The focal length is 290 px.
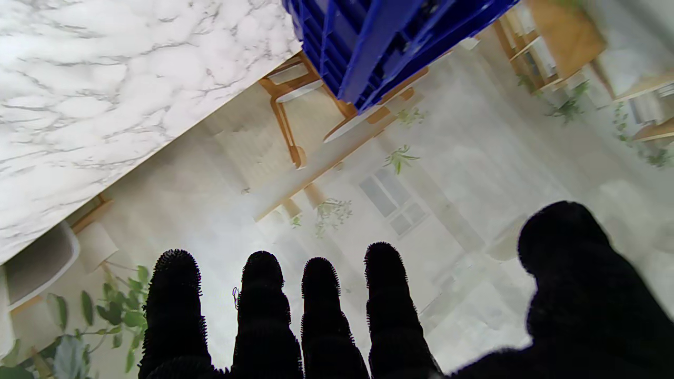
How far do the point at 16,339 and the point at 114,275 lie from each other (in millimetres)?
203

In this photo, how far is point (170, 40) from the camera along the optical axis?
257mm

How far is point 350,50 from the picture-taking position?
0.631ft

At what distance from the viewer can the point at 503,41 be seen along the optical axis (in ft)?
2.510

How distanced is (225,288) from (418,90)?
24.32 inches

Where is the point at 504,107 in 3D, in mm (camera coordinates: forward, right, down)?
(749, 457, -225)

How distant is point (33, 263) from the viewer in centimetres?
49.6

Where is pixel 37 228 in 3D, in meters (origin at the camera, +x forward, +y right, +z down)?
(0.421, -0.437, 0.052)

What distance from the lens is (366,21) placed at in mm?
149

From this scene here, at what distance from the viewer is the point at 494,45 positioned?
765 mm

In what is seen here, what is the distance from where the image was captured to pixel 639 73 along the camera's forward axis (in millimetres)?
818

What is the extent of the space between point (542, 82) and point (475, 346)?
71.1cm

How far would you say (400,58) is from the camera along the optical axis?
163 mm

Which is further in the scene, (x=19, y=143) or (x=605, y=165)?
(x=605, y=165)

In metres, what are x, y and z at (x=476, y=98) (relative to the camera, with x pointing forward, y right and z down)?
(0.734, 0.376, -0.243)

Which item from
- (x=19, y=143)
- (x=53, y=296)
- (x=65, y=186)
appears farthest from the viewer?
(x=53, y=296)

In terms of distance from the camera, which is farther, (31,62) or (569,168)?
(569,168)

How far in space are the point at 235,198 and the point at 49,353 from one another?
1.339ft

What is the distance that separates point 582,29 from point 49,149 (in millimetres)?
1175

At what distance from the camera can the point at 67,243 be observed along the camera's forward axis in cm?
49.2

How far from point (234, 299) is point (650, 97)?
125.4 centimetres

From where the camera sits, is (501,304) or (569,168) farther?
(569,168)

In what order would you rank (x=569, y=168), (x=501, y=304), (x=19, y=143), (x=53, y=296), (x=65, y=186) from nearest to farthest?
(x=19, y=143)
(x=65, y=186)
(x=53, y=296)
(x=501, y=304)
(x=569, y=168)
